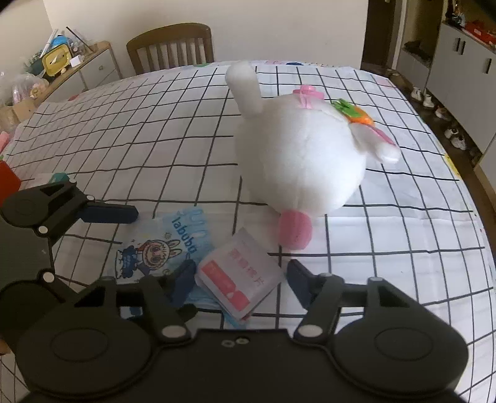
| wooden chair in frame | true |
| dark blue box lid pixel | not in view |
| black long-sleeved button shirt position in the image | no black long-sleeved button shirt in view |
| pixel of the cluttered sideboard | (80, 68) |
